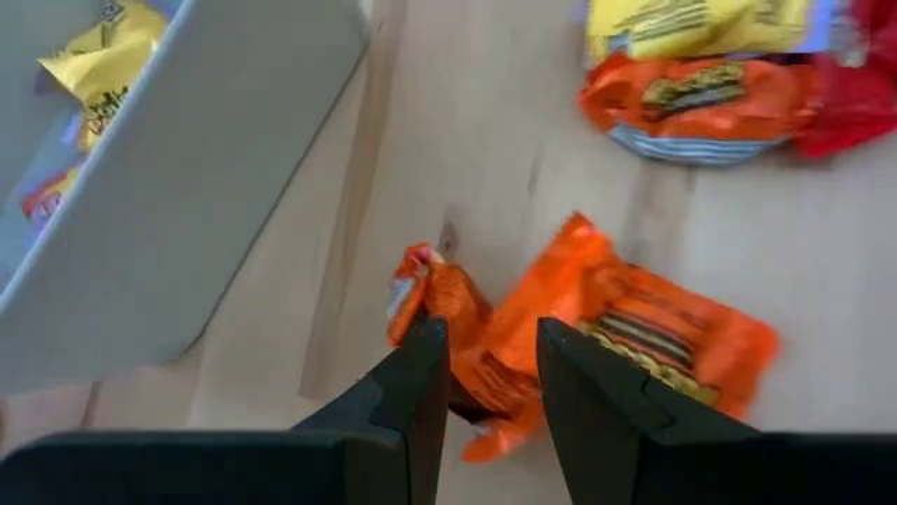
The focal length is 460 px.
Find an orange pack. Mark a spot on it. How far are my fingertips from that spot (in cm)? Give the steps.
Where the fingertips would meet: pixel (494, 336), depth ≈ 11.0 cm
Orange pack: pixel (693, 111), depth ≈ 15.0 cm
Ahead = object depth - fingertip depth = 15.0 - 11.0 = 4.0 cm
Right of the fingertips ≈ 7.0 cm
Down from the fingertips ≈ -6.7 cm
Total distance = sqrt(ahead^2 + right^2 + down^2) = sqrt(4.0^2 + 7.0^2 + (-6.7)^2) = 10.5 cm
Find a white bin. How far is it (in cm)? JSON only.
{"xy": [114, 282], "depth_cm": 13.0}
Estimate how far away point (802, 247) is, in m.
0.15
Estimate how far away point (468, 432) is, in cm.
16.0
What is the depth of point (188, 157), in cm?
13.2
